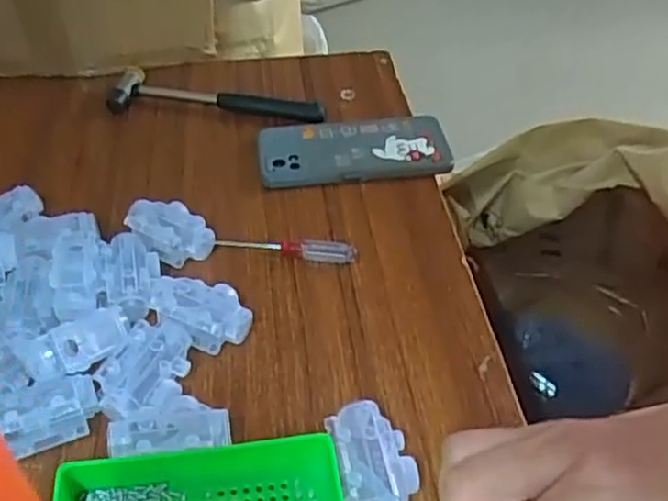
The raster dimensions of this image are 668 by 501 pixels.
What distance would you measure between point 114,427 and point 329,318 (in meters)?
0.164

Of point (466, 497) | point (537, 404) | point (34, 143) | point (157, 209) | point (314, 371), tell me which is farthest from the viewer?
point (537, 404)

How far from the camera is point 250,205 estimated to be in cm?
55.9

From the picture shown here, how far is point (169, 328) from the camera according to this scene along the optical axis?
16.92 inches

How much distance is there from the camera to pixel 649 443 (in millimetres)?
265

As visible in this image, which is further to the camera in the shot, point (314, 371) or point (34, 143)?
point (34, 143)

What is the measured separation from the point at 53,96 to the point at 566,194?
1.743 feet

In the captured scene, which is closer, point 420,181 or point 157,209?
point 157,209

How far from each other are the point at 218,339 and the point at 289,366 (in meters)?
0.050

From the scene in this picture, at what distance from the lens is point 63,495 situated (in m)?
0.342

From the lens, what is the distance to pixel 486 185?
2.598ft

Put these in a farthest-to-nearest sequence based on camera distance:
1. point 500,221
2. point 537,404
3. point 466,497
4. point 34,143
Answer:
1. point 537,404
2. point 500,221
3. point 34,143
4. point 466,497

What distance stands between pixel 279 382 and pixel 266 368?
0.014m

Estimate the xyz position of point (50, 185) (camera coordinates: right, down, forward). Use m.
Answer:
(-0.267, -0.061, 0.613)

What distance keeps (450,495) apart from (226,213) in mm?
340

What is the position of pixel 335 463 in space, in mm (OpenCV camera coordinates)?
(0, 115, 359)

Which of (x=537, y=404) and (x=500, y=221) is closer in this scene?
(x=500, y=221)

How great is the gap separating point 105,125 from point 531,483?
0.510m

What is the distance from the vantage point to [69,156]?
2.009 ft

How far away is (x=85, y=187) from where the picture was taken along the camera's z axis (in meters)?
0.612

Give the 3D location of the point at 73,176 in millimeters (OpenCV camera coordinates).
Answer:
(-243, -69, 610)

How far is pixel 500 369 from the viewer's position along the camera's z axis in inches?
17.32

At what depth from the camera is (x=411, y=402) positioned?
42.2cm
